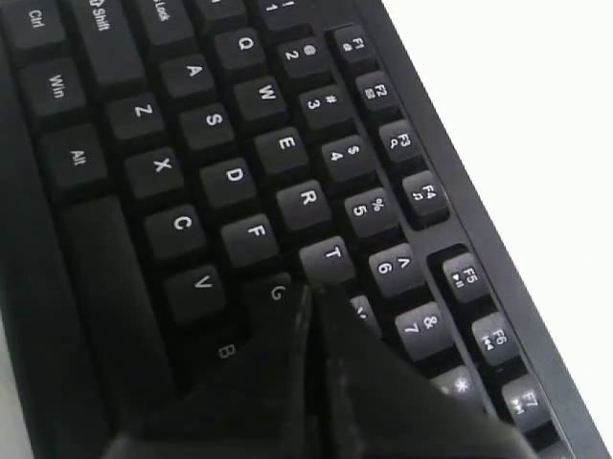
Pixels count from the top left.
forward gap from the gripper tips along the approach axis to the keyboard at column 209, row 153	4.1 cm.
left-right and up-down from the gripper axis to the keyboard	Left by 3.1 cm, up by 3.9 cm.
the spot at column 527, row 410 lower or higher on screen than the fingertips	Lower.
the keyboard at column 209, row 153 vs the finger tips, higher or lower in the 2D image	Higher.
